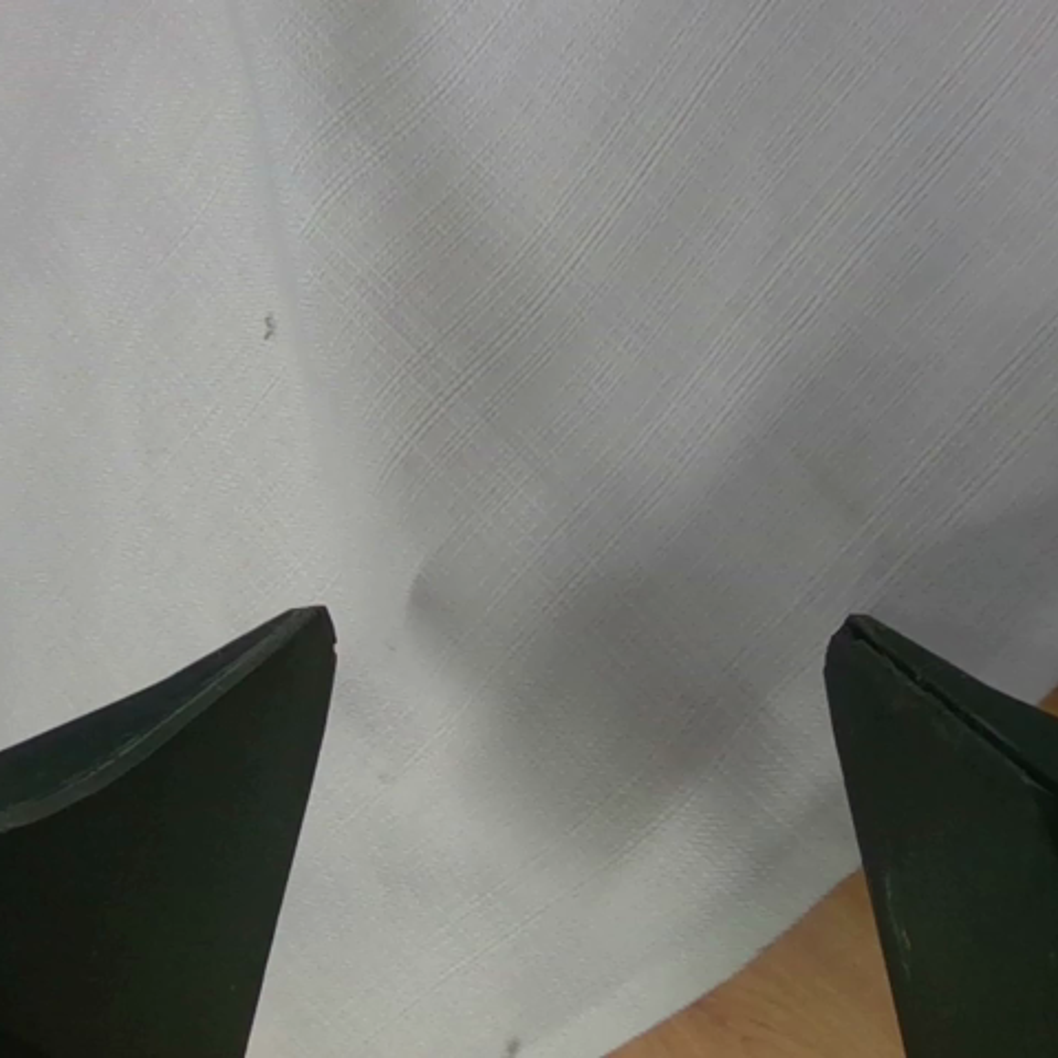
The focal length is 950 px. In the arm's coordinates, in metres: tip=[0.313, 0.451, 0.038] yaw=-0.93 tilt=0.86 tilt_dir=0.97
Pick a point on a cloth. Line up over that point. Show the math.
Cloth: at (607, 336)
Spot straight below the gripper: (615, 613)
Offset right in the image ≈ -0.001 m
Offset up in the image ≈ 0.048 m
Image right, in the arm's axes = (cos(yaw), sin(yaw)) = (cos(-0.93), sin(-0.93)) = (0.598, -0.802)
Image up, in the arm's axes = (-sin(yaw), cos(yaw)) = (0.802, 0.598)
Move = offset right × image right + offset up × image up = -0.001 × (0.598, -0.802) + 0.048 × (0.802, 0.598) = (0.038, 0.030) m
Target = tip + move = (0.313, 0.451) + (0.038, 0.030) = (0.351, 0.481) m
Length of the move = √(0.038² + 0.030²) = 0.048 m
Already lined up (within 0.02 m)? 0.048 ≥ 0.02, so no
